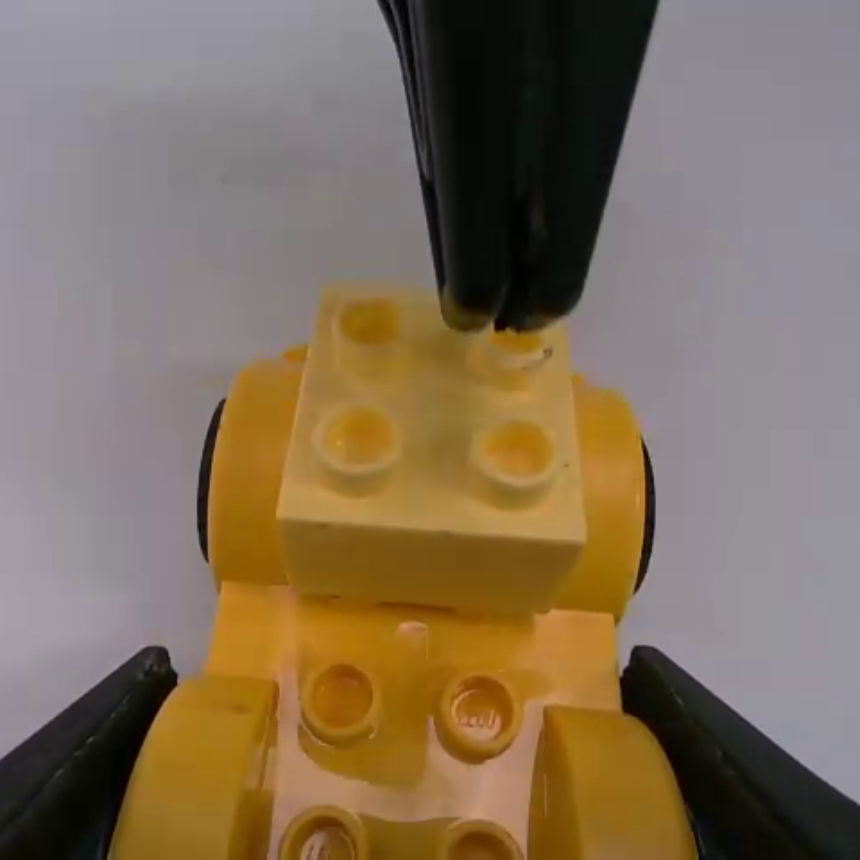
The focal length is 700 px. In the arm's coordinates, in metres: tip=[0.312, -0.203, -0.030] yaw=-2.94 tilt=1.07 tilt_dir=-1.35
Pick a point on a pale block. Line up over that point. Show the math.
Pale block: pixel (432, 561)
Going straight down, the gripper lands at: (387, 690)
Error right in the picture ≈ 0.005 m
Error up in the picture ≈ 0.006 m
Picture right, in the arm's axes = (cos(yaw), sin(yaw)) = (cos(-2.94), sin(-2.94)) = (-0.980, -0.200)
Picture up, in the arm's axes = (-sin(yaw), cos(yaw)) = (0.200, -0.980)
Move = error right × picture right + error up × picture up = 0.005 × (-0.980, -0.200) + 0.006 × (0.200, -0.980) = (-0.004, -0.007) m
Target = tip + move = (0.312, -0.203) + (-0.004, -0.007) = (0.308, -0.210) m
Length of the move = √((-0.004)² + (-0.007)²) = 0.008 m
Lined up already (within 0.02 m)? 0.008 < 0.02, so yes
